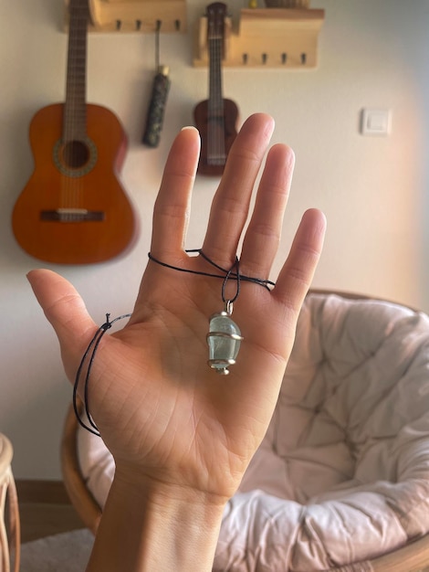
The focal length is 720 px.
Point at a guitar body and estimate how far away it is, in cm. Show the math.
Pixel: (74, 191)
Opposite edges: (72, 262), (87, 105)
Apparent span = sqrt((87 - 72)**2 + (262 - 105)**2) = 158 px
Physical span ~ 47.8 cm
Depth = focal length * physical span / apparent span = 720 * 47.8 / 158 = 217.8 cm
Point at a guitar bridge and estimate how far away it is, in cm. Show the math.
Pixel: (72, 215)
Opposite edges: (40, 215), (103, 216)
Apparent span = sqrt((103 - 40)**2 + (216 - 215)**2) = 63 px
Physical span ~ 19.1 cm
Depth = focal length * physical span / apparent span = 720 * 19.1 / 63 = 218.3 cm
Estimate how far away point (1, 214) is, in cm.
233.4
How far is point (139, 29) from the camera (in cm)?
223.6
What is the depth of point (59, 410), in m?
2.41
